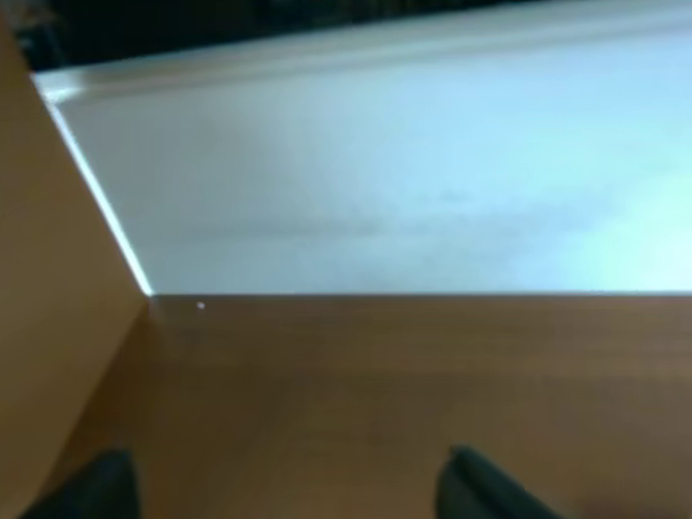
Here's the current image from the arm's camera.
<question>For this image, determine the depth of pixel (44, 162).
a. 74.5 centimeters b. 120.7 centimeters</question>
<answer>a</answer>
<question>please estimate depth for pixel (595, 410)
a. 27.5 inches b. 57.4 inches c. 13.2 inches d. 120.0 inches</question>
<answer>a</answer>
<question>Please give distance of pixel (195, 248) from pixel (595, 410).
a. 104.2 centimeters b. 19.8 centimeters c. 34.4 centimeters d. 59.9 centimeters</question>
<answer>d</answer>
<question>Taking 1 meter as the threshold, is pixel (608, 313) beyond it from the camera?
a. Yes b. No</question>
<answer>b</answer>
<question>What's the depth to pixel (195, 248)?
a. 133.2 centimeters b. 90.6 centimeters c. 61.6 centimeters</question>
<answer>b</answer>
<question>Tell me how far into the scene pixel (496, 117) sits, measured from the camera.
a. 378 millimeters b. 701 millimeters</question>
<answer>b</answer>
